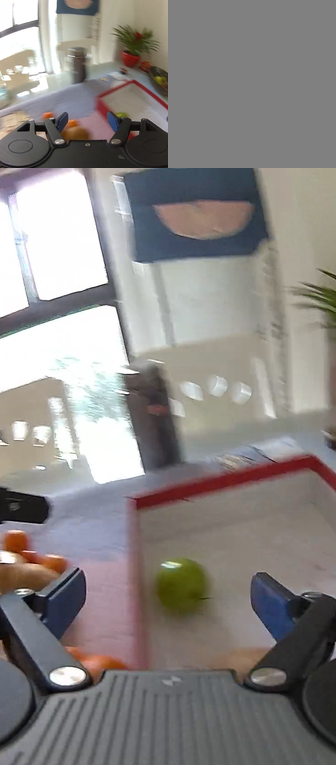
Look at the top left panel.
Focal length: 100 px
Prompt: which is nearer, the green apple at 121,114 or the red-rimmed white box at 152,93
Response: The green apple

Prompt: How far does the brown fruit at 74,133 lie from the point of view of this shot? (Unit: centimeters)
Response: 22.5 cm

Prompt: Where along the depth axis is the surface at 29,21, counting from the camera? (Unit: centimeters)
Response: 123.6 cm

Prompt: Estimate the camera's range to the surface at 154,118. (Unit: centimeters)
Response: 29.7 cm

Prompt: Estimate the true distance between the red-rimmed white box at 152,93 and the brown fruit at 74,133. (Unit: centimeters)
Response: 33.9 cm

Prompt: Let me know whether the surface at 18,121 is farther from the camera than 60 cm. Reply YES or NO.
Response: NO

